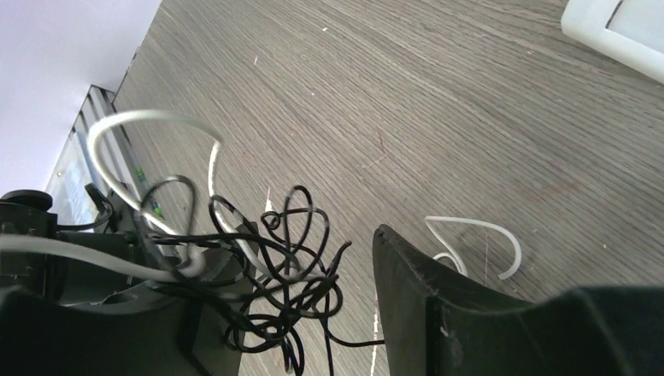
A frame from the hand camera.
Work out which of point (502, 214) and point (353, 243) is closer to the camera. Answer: point (502, 214)
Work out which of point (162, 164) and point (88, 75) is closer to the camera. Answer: point (162, 164)
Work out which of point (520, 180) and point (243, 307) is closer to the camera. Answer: point (243, 307)
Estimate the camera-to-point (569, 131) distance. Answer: around 6.1 inches
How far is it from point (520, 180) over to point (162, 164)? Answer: around 12.4 inches
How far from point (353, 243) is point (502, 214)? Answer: around 3.1 inches
